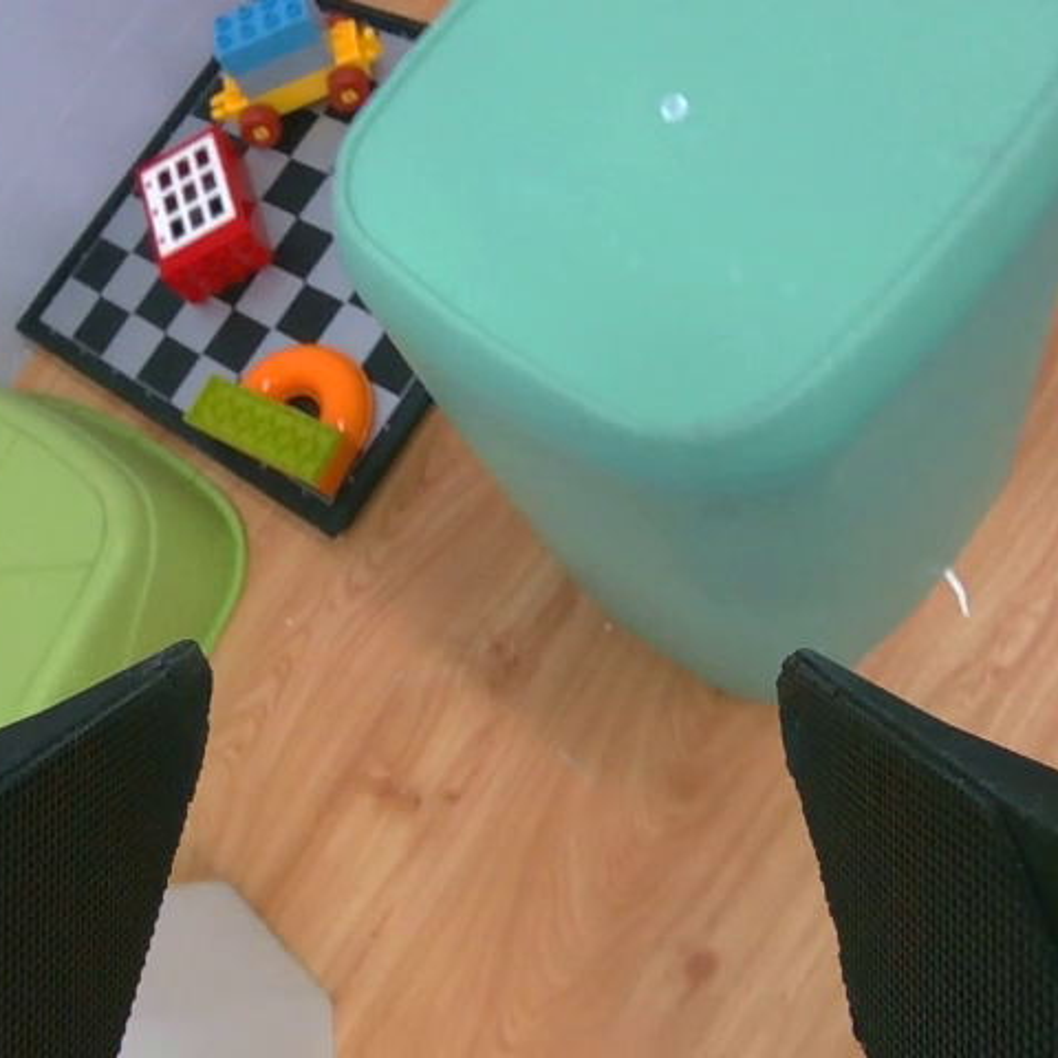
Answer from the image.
(1) Determine the physical width of the red block. In mm, please. A rough figure will do.
Solution: 68 mm
(2) Which is the more distant of the checkerboard and the green brick?
Solution: the checkerboard
